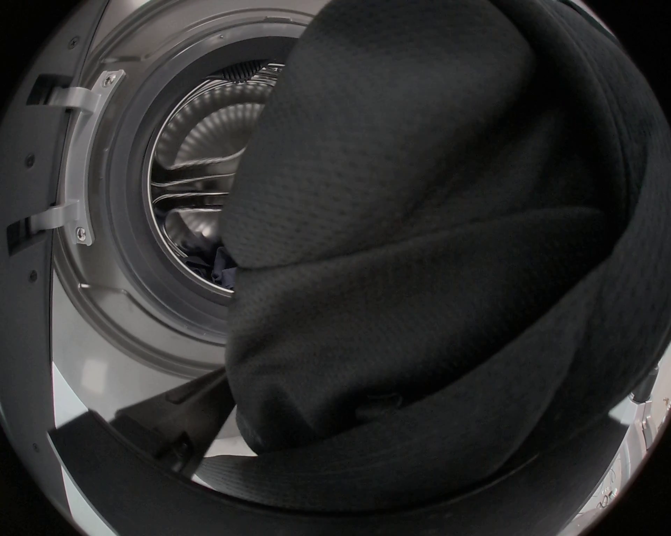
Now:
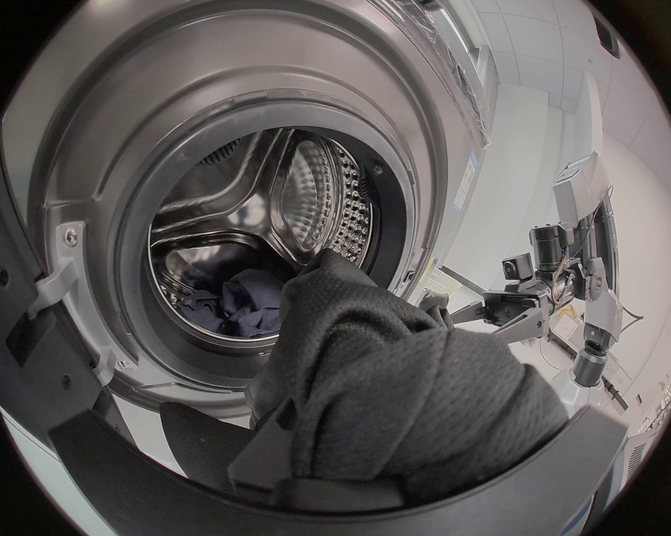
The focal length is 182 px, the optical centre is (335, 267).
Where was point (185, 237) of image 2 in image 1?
[190, 195]
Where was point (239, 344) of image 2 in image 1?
[215, 289]
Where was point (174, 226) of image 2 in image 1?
[182, 183]
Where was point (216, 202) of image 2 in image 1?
[225, 165]
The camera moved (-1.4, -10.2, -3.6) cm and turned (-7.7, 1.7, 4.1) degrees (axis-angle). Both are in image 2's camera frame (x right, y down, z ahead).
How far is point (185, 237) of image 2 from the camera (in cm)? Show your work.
Same point in image 1: (190, 195)
Lens distortion: too large to triangulate
Depth ≈ 30.8 cm
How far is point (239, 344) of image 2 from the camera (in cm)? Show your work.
Same point in image 1: (215, 289)
Lens distortion: too large to triangulate
Depth ≈ 23.6 cm
